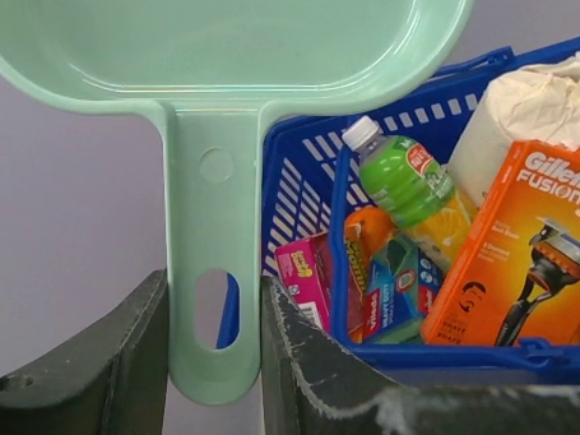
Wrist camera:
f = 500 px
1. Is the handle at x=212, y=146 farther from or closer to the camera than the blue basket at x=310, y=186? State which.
closer
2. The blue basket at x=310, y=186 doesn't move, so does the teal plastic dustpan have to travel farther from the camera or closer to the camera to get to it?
farther
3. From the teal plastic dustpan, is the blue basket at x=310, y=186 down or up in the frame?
down
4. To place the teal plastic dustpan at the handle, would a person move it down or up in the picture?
down
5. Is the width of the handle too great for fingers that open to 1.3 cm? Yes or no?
yes
